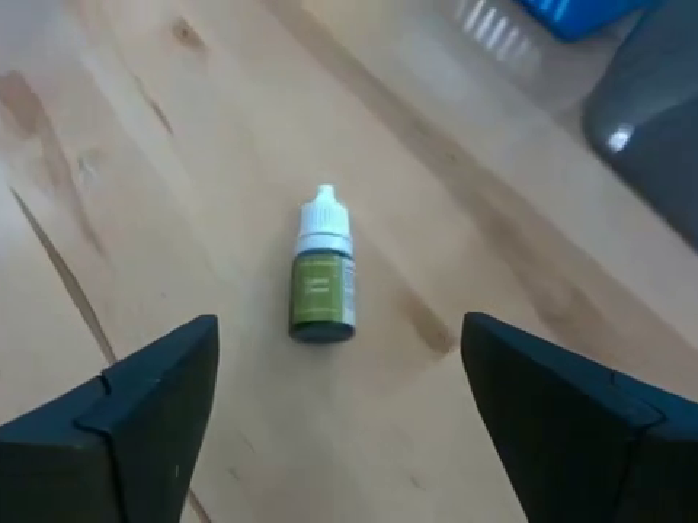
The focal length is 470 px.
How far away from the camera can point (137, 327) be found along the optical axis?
0.135 meters

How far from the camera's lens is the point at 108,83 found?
168 mm

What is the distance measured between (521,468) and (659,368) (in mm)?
89

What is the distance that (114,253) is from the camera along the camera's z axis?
14.3 cm

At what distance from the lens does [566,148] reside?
18.0 centimetres

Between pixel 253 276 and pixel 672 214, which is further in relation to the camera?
pixel 672 214

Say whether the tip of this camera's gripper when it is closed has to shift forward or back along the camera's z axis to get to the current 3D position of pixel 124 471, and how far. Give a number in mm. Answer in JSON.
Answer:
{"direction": "back", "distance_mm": 49}

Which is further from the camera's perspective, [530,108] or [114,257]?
[530,108]

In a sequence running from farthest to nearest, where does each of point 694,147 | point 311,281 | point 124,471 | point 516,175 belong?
1. point 516,175
2. point 694,147
3. point 311,281
4. point 124,471

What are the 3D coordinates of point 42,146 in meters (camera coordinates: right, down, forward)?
(-0.107, -0.040, 0.155)

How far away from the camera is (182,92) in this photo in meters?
0.170

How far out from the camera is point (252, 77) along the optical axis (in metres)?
0.176

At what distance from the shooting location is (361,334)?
144 mm

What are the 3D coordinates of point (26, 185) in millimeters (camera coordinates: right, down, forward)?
(-108, -26, 148)

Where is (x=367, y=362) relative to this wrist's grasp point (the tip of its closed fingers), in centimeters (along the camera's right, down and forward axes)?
(0.5, 1.2, 3.1)

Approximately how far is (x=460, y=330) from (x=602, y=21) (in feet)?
0.455

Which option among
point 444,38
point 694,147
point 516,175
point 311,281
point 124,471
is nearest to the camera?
point 124,471

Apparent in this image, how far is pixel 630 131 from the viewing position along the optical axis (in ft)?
0.541

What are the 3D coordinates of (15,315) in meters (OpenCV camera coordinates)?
(-0.100, 0.016, 0.132)

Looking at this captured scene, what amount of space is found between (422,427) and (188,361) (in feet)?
0.258

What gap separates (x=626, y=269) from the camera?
164 mm

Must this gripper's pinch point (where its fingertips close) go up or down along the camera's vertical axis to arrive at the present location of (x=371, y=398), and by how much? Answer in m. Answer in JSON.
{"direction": "down", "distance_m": 0.022}

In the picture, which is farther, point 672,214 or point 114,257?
point 672,214

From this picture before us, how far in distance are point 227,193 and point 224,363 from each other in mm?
57

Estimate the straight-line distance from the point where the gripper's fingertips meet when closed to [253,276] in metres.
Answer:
0.049

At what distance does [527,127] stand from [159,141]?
0.135 metres

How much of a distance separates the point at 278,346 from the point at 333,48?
0.395ft
